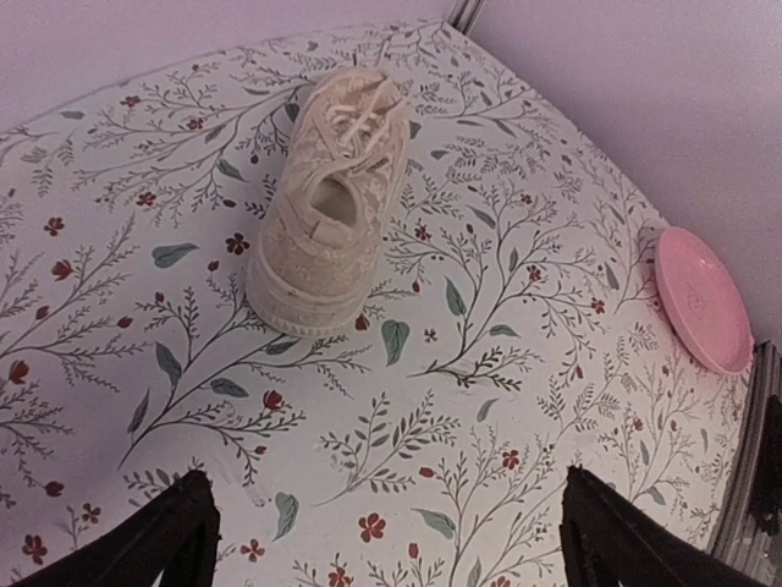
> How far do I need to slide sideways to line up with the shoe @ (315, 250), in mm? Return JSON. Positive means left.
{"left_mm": 36}
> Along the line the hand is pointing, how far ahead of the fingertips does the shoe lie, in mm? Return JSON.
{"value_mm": 126}
